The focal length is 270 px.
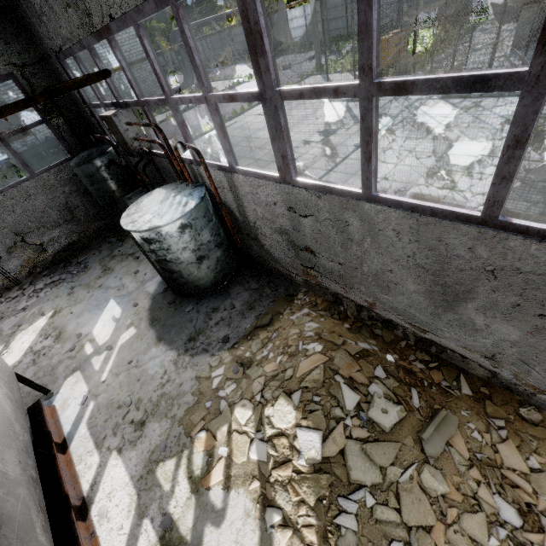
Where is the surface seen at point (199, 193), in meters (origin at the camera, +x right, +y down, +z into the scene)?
(-1.62, -1.75, 5.99)

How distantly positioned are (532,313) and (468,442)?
1.85m

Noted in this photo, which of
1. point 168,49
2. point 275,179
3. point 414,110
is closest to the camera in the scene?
point 275,179

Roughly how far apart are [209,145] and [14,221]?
32.9 feet

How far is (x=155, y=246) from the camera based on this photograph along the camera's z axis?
225 inches

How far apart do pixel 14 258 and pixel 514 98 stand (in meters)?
19.1

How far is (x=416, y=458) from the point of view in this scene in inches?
133

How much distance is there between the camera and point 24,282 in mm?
9555

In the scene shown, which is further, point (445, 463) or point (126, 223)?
point (126, 223)

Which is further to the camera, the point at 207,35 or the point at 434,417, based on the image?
the point at 207,35

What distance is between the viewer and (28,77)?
8016 millimetres

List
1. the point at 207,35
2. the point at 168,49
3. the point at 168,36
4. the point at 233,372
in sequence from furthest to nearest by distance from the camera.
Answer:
the point at 168,36 → the point at 207,35 → the point at 168,49 → the point at 233,372

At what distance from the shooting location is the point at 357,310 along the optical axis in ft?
17.3

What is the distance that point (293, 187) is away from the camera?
4223 millimetres

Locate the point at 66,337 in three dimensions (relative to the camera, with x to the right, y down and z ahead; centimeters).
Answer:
(-529, 165, 701)

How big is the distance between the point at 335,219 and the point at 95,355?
615cm

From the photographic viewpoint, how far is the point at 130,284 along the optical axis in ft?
26.1

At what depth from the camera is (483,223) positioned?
270 cm

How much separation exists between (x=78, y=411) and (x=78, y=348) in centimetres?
176

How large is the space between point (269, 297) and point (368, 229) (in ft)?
10.2

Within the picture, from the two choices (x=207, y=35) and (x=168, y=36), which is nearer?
(x=207, y=35)

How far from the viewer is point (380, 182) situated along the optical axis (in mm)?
8625

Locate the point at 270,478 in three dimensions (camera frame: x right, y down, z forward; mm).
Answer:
(-40, 2774, 3691)
